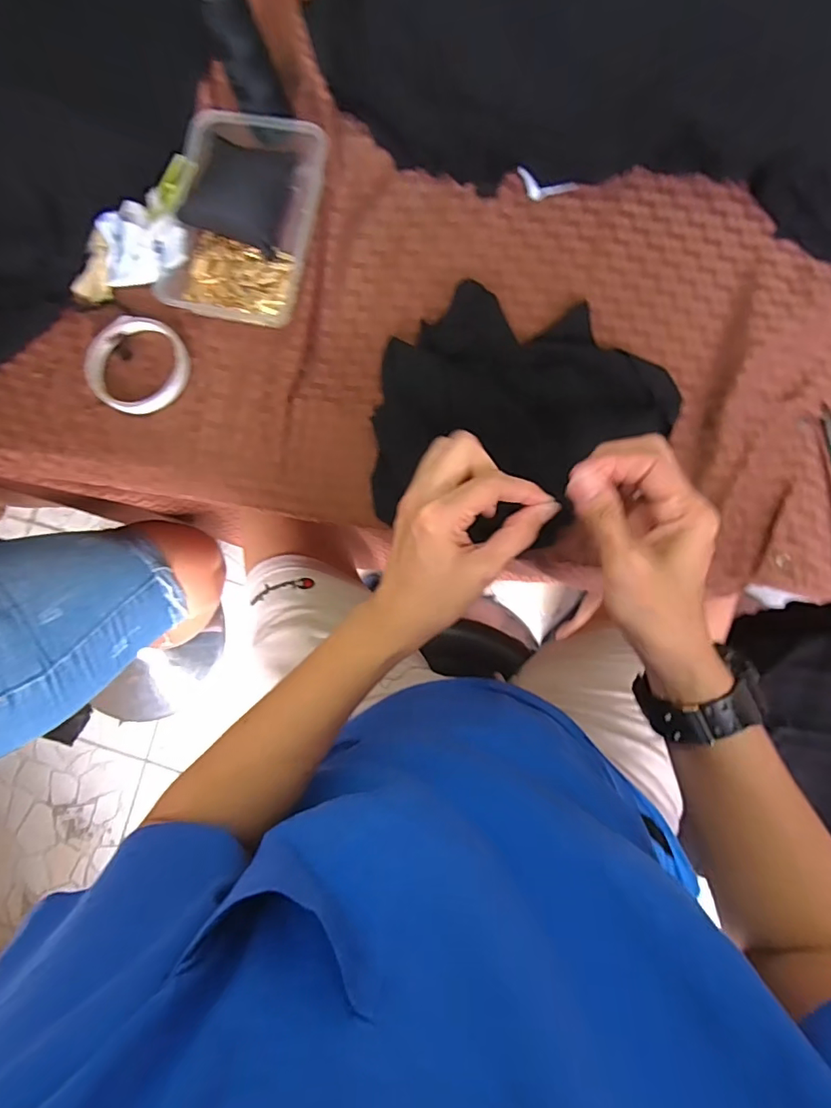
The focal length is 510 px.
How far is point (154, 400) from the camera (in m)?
0.449
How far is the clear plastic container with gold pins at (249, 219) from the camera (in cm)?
44.6
